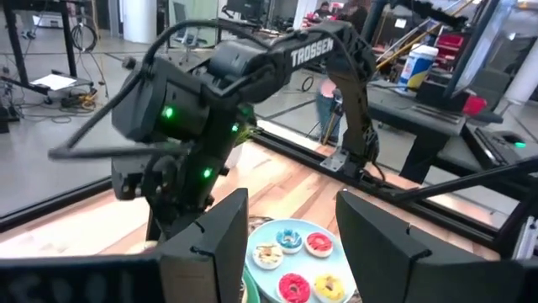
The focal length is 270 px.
To point right at the blue plate at pixel (307, 265), I need to shift 0.05 meters right and 0.27 meters down.
The blue plate at pixel (307, 265) lies ahead of the gripper tips, along the gripper axis, by 0.26 meters.
The approach depth from the fingertips to the big donut at pixel (294, 287) is about 0.21 meters.
Seen from the hand camera, aiming at the big donut at pixel (294, 287) calls for a shift down.
